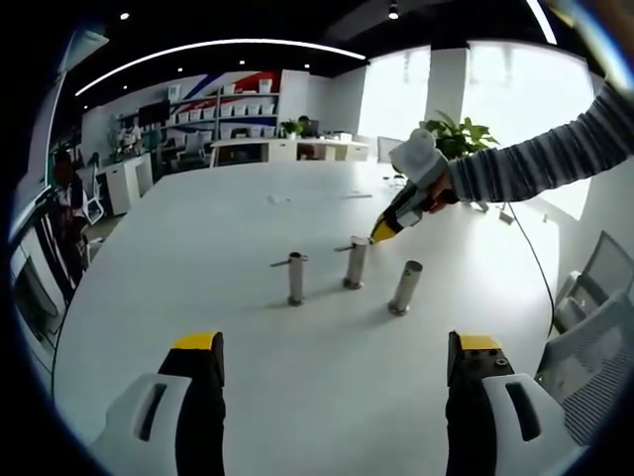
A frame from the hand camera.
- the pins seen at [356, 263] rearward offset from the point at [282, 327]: 45 mm
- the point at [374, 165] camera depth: 1172 mm
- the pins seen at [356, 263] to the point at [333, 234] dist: 142 mm
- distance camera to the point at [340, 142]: 3075 mm
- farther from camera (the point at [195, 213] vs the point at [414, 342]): The point at [195, 213]
